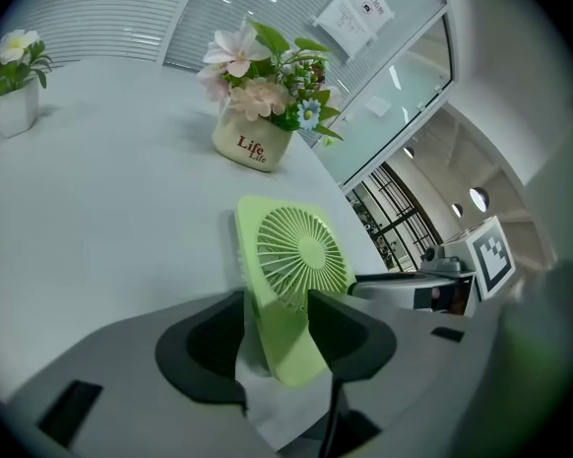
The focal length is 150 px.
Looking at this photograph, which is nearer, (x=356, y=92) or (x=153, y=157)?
(x=153, y=157)

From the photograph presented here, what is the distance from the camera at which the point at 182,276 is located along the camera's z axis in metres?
0.100

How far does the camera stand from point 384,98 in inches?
47.64

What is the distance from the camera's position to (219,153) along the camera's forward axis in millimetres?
198

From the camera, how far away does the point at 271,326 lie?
0.093 metres

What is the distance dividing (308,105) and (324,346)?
21.1 centimetres

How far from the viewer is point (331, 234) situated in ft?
0.505

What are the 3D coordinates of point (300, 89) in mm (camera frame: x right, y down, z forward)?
(21, -173, 141)

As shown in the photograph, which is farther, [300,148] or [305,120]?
[300,148]

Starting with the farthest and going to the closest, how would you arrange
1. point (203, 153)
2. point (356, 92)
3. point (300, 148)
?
point (356, 92) > point (300, 148) > point (203, 153)

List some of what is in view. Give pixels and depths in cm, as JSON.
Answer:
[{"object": "flower pot", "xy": [251, 146], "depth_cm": 19.0}]

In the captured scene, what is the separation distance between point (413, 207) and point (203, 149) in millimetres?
2075

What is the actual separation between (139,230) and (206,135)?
195mm

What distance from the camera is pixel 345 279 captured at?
0.142 meters

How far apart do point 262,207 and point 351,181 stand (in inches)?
77.45

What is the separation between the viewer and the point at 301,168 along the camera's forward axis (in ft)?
1.100

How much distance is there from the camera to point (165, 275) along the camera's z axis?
0.301 feet

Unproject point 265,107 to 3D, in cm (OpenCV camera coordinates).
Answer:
(-2.2, -13.6, 13.6)
